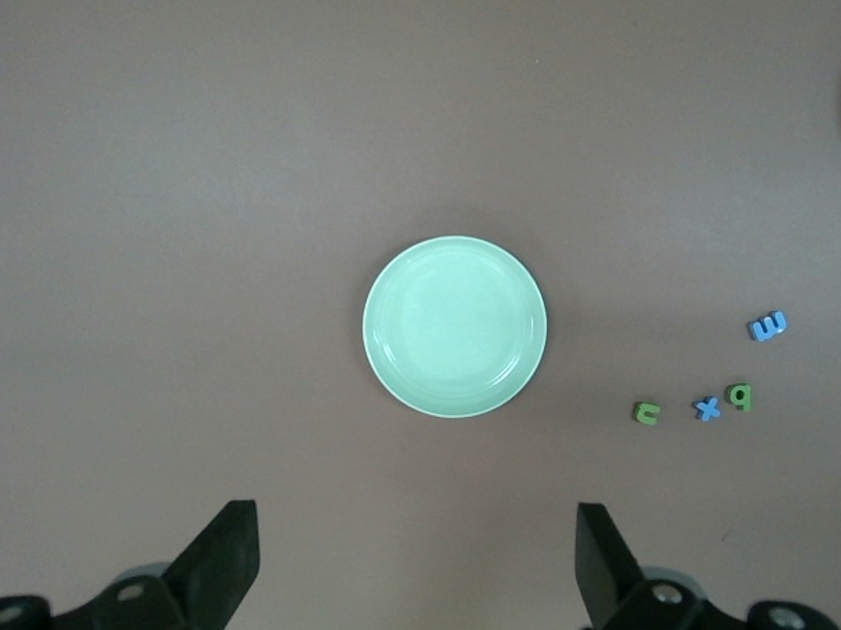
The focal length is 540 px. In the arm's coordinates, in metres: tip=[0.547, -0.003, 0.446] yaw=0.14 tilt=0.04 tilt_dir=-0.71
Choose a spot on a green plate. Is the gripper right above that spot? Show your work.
Green plate: pixel (453, 317)
Where the gripper would land: (431, 337)
Offset right in the picture ≈ 0.026 m
Offset up in the picture ≈ 0.023 m
Picture right, in the arm's axes = (cos(yaw), sin(yaw)) = (cos(0.14), sin(0.14)) = (0.990, 0.140)
Picture up, in the arm's axes = (-sin(yaw), cos(yaw)) = (-0.140, 0.990)
Move = offset right × picture right + offset up × picture up = 0.026 × (0.990, 0.140) + 0.023 × (-0.140, 0.990) = (0.023, 0.026) m
Goal = tip + move = (0.547, -0.003) + (0.023, 0.026) = (0.570, 0.023) m
Distance to move = √(0.023² + 0.026²) = 0.035 m
Lined up (within 0.02 m)? 0.035 ≥ 0.02, so no
